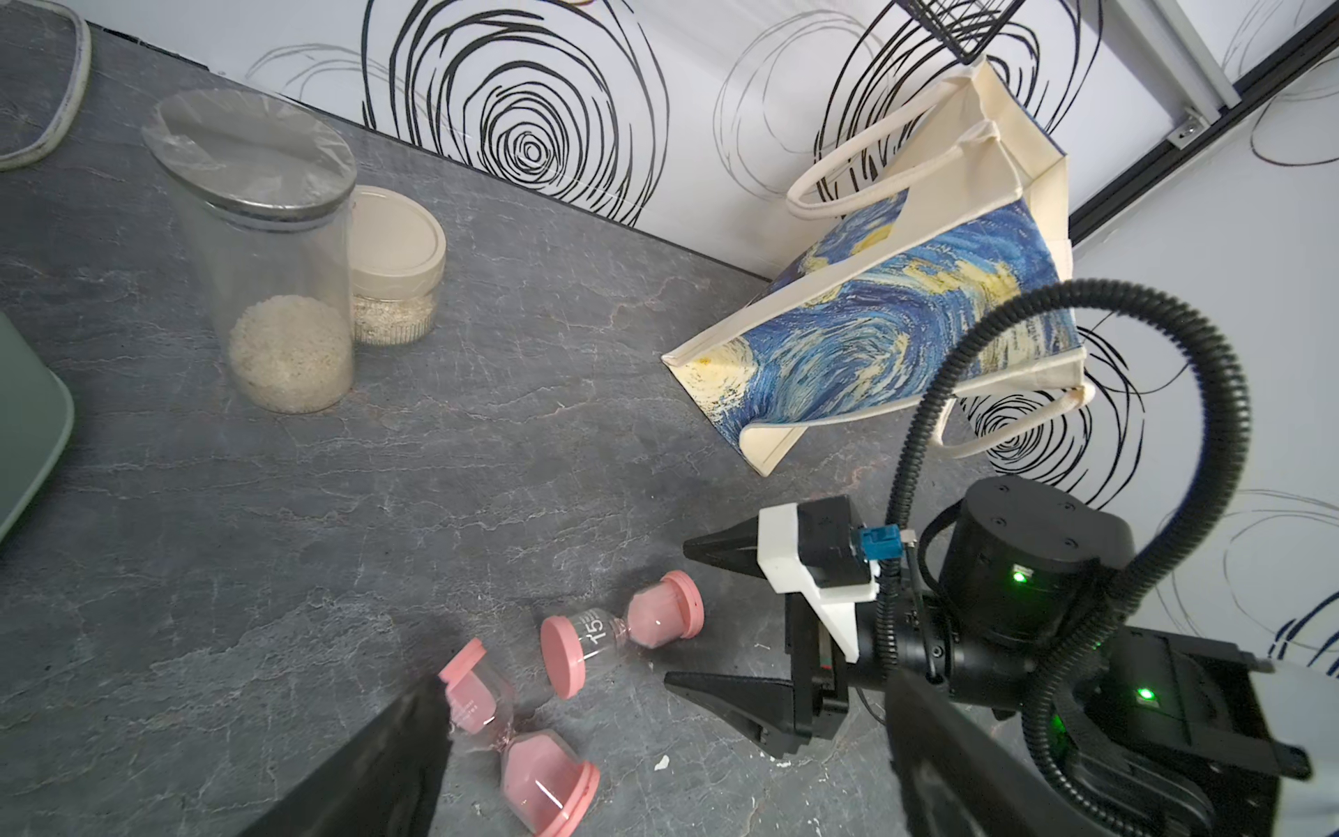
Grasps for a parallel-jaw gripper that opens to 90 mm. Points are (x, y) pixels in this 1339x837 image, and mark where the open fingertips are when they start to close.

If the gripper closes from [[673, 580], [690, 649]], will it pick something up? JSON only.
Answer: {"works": false, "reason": "off_balance"}

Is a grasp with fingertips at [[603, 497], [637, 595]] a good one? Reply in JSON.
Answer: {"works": false, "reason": "finger_hits_object"}

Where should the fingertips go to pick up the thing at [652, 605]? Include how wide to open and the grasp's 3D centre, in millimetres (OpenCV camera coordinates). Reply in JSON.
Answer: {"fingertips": [[611, 596], [628, 670]], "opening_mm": 46, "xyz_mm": [-32, 134, 321]}

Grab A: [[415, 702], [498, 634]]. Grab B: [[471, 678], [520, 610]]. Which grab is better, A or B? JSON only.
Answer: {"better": "A", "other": "finger_hits_object"}

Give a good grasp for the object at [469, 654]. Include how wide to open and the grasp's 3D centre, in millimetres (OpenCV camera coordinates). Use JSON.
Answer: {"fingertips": [[428, 692], [490, 645]], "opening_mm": 37, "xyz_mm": [-115, 129, 264]}

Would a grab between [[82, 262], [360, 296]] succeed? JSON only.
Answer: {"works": false, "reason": "slips"}

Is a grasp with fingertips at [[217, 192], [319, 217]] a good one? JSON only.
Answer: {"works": false, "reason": "too_narrow"}

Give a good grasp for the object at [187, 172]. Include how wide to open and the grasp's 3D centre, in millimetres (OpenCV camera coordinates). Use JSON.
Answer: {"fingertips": [[128, 191], [379, 216]], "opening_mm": 90, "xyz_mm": [-187, -96, 220]}

